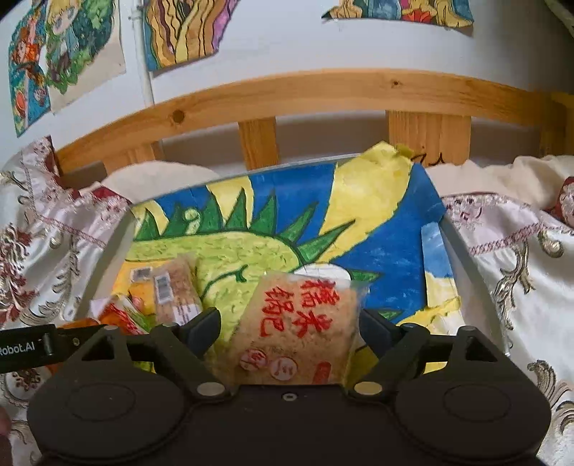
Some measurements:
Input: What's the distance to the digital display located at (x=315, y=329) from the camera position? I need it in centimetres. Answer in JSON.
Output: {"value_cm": null}
Input: If I'm looking through this camera, how far away is point (x=262, y=81)? I need it in centimetres. Answer in JSON.
Output: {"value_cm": 27.7}
Input: Find the depth of the tray located at (x=452, y=247). I need it in centimetres. Answer in JSON.
Output: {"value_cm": 18.2}
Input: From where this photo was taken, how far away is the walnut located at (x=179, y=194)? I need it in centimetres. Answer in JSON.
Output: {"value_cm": null}
Input: How far is point (x=339, y=245) away from point (x=376, y=176)? I need it in centimetres. Answer in JSON.
Output: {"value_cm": 9.2}
